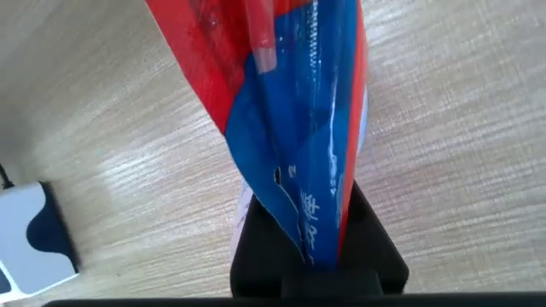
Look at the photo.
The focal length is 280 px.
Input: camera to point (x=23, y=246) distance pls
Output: 26.1 cm
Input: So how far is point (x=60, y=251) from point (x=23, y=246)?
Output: 2.9 cm
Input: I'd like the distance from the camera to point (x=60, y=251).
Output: 27.7 cm
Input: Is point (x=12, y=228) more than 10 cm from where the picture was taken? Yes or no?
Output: yes
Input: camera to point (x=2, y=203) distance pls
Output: 25.4 cm
